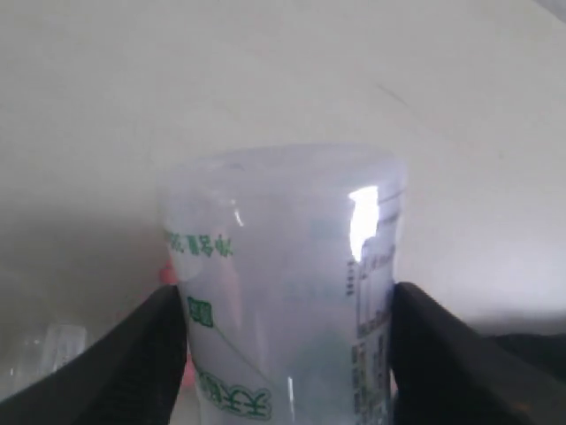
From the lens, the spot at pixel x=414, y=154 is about 33.8 centimetres away.
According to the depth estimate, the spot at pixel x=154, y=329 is 9.4 centimetres from the camera.
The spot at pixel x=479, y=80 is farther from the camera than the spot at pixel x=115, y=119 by 10.5 centimetres.
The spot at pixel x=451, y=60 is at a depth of 35.1 centimetres.
